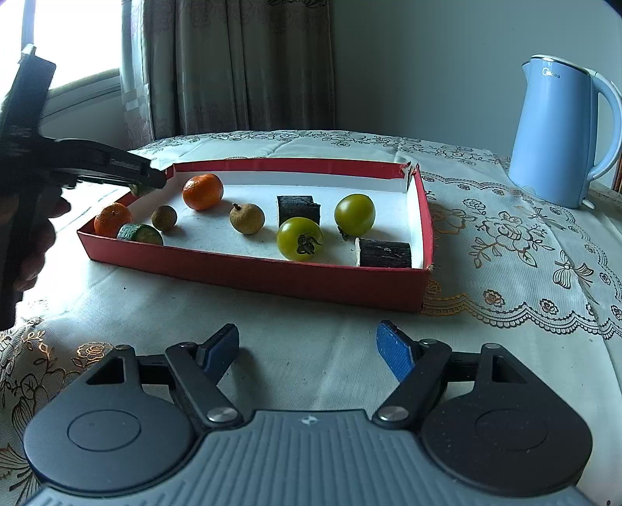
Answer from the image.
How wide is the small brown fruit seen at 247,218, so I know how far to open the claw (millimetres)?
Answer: Roughly 31 mm.
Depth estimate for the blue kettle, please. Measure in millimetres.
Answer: I'd say 305 mm.
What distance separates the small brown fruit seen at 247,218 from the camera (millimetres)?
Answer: Maybe 244 mm.
